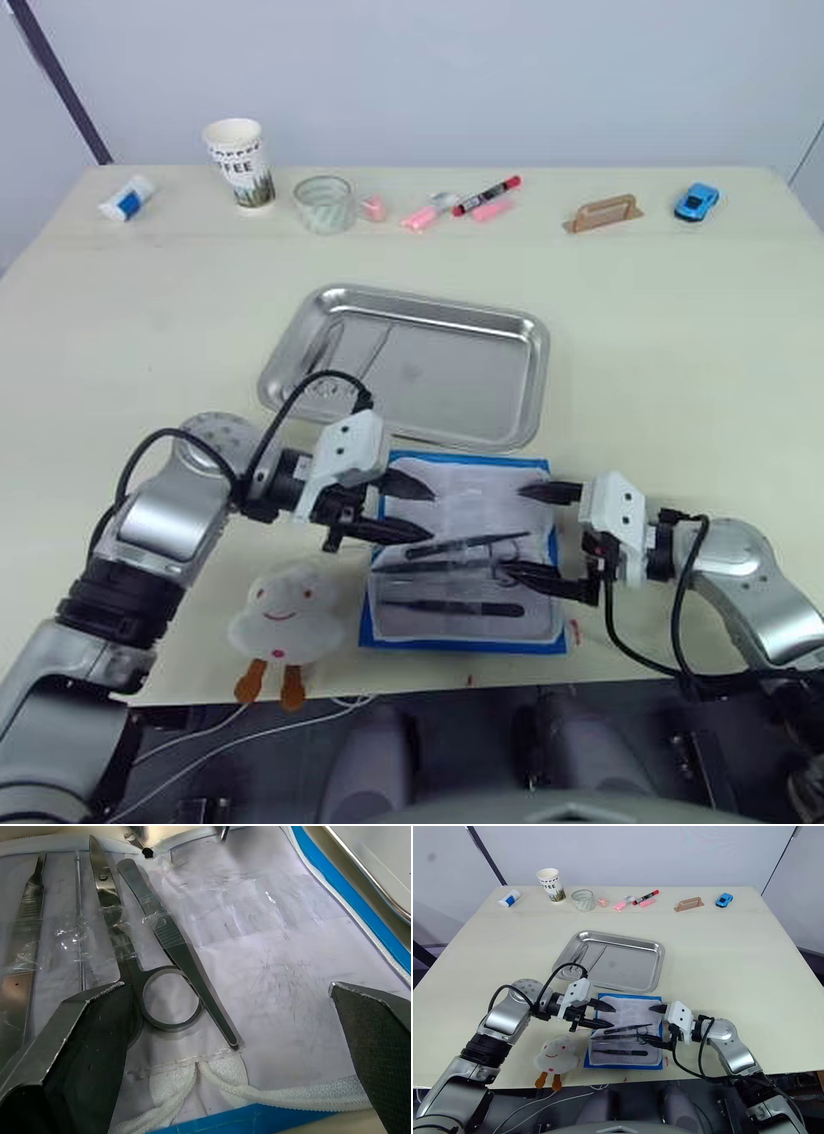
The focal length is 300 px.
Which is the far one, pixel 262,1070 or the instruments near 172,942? The instruments near 172,942.
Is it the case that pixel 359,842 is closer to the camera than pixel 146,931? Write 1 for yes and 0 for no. 0
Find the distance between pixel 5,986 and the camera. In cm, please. Around 10.7 cm.
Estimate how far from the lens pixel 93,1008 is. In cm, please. Around 7.4 cm.
